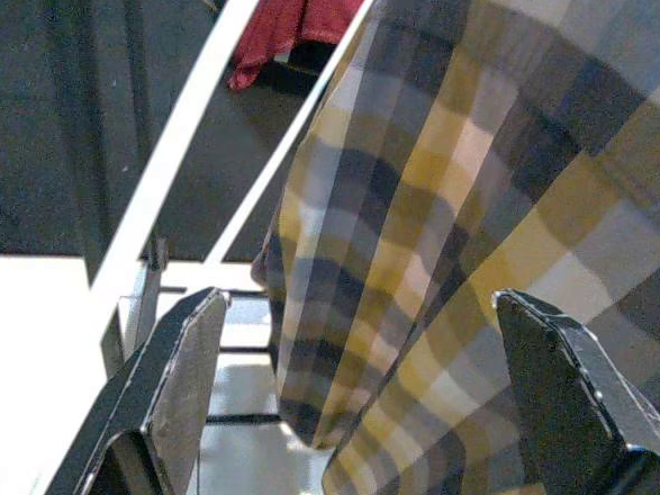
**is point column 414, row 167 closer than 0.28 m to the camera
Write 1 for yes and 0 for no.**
0

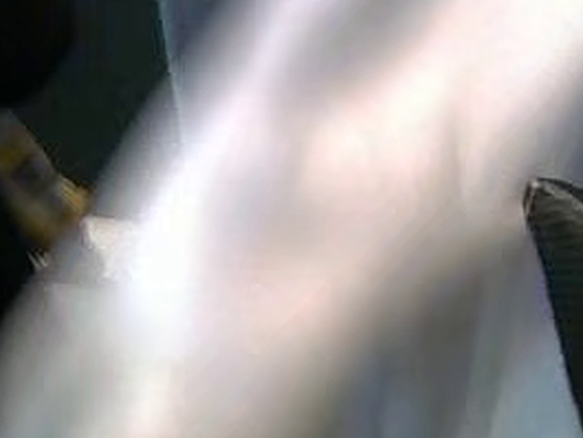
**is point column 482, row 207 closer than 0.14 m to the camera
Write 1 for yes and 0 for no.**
1

